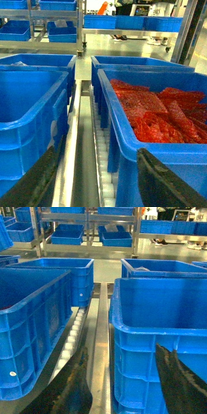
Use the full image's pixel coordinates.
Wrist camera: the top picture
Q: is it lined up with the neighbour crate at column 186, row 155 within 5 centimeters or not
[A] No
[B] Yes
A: [A]
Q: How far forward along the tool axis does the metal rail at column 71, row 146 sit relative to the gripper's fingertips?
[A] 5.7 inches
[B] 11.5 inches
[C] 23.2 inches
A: [B]
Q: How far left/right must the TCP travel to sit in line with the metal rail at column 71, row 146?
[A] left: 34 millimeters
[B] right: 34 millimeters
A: [A]
